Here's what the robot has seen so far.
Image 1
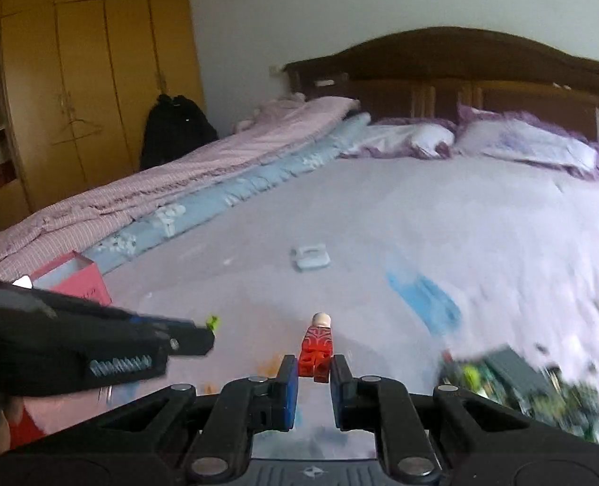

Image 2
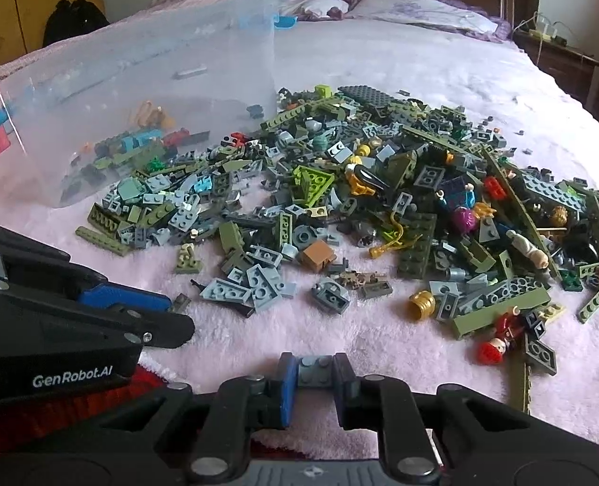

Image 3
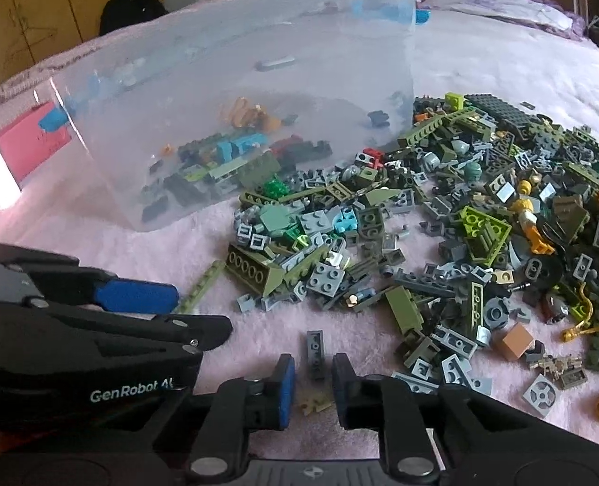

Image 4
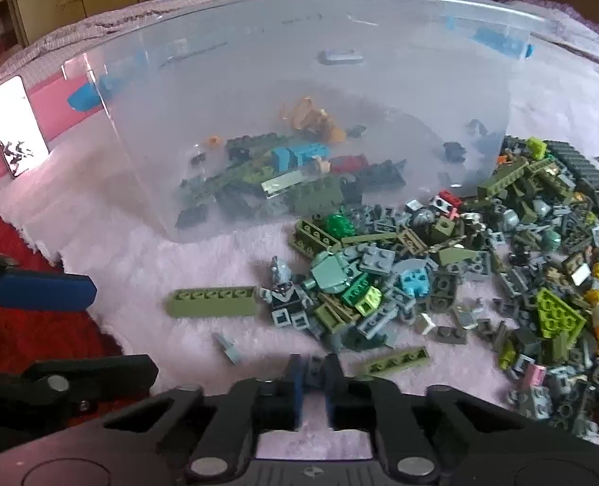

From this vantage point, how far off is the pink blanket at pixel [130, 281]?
20.8 centimetres
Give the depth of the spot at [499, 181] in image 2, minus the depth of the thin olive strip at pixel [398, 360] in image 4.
6.2 centimetres
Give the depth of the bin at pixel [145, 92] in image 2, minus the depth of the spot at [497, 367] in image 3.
12.4 centimetres
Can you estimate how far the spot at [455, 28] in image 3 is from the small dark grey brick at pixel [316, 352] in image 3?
102.3 centimetres
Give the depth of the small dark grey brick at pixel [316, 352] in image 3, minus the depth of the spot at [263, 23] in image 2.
-10.9 centimetres
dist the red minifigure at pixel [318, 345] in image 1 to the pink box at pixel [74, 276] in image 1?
60.8 centimetres
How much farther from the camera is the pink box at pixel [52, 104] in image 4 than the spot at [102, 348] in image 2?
35.7 centimetres
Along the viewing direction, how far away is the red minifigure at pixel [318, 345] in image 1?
14.7 centimetres
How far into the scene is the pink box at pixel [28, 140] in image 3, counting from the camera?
48.2 centimetres
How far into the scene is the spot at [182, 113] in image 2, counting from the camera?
29.3 centimetres
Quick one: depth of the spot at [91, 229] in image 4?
25.7 centimetres
